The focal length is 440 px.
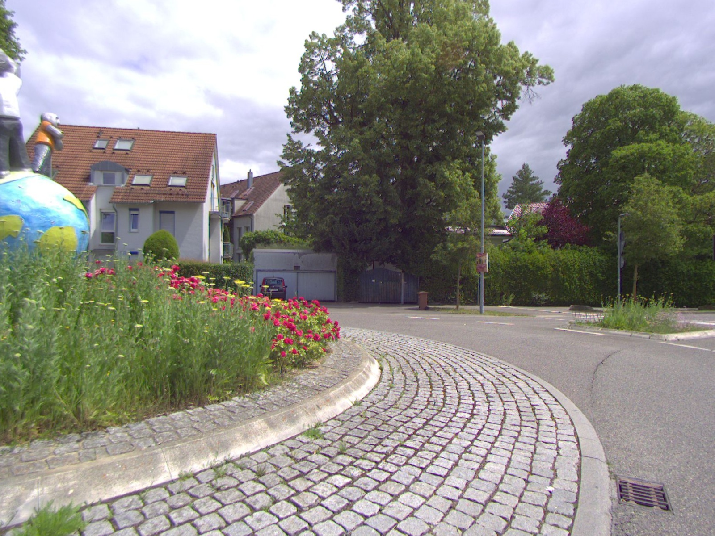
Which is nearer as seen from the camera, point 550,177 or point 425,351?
point 425,351

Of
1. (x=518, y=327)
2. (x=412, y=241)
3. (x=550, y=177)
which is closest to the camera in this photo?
(x=518, y=327)

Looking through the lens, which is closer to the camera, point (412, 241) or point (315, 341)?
point (315, 341)

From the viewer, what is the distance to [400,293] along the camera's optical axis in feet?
89.4

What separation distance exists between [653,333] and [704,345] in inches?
70.1

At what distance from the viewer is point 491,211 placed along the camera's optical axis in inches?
1150

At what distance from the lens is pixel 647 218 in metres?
25.1

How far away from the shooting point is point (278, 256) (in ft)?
100

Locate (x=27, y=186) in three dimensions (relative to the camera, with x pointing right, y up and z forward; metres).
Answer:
(-5.08, 1.21, 6.60)

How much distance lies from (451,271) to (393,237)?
4205mm

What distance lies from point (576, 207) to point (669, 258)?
696 centimetres

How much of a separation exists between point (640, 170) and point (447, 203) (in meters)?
11.5

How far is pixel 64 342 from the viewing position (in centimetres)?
386

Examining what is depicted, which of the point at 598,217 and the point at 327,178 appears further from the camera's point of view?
the point at 598,217

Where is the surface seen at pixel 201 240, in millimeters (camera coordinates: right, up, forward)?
(-10748, 1846, 29974)

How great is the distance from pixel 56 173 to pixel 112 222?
4.70m

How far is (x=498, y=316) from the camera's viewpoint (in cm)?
1821

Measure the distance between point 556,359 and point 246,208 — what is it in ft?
140

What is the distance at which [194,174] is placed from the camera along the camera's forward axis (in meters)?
30.3

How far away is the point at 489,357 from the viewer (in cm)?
825

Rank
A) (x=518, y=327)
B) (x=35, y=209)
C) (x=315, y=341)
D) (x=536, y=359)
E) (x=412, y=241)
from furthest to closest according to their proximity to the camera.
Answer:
(x=412, y=241) > (x=518, y=327) > (x=536, y=359) > (x=35, y=209) > (x=315, y=341)

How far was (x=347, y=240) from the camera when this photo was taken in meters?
25.4

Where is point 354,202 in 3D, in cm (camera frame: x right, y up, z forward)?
(-22, 367, 2549)
